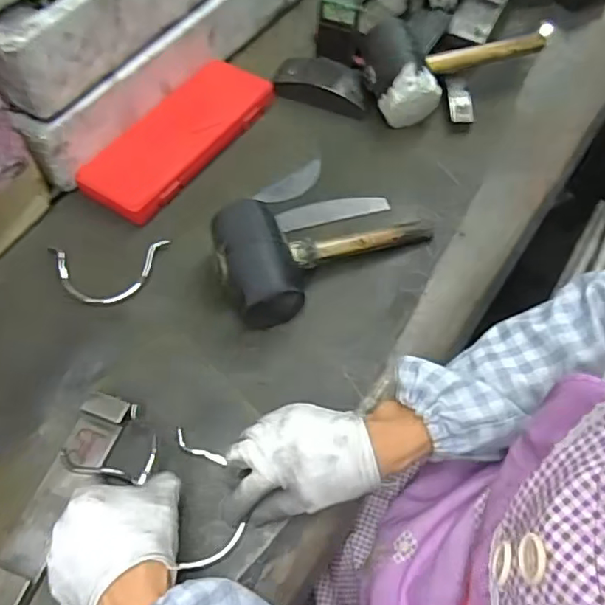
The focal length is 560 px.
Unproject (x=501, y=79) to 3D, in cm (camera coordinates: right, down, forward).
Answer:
(27.5, -30.9, 77.1)

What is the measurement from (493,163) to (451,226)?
121mm

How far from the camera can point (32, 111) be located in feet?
1.83

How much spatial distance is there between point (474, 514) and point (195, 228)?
1.286 ft

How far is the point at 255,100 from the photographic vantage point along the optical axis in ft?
2.29

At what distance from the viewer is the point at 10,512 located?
0.46 meters

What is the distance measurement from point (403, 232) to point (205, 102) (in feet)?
1.00

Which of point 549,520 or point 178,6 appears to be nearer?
point 549,520

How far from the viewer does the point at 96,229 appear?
60.1cm

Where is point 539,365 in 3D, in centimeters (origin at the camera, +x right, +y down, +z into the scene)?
(18.2, 4.8, 42.6)

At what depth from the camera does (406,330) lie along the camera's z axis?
561 millimetres

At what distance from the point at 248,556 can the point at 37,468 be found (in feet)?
0.64

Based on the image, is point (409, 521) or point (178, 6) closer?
point (409, 521)

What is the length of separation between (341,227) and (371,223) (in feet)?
0.11

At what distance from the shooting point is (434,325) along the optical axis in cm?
56.8

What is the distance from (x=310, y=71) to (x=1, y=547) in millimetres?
607

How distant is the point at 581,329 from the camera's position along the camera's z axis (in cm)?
42.2

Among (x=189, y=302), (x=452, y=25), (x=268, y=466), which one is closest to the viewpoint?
(x=268, y=466)

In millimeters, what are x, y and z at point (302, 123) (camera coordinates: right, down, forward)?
(0, -226, 703)

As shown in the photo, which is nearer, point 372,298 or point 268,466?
point 268,466

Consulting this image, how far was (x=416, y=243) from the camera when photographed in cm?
61.1

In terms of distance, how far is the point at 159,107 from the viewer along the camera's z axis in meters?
0.69

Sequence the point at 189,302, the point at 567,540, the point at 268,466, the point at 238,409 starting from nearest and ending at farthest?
the point at 567,540 → the point at 268,466 → the point at 238,409 → the point at 189,302
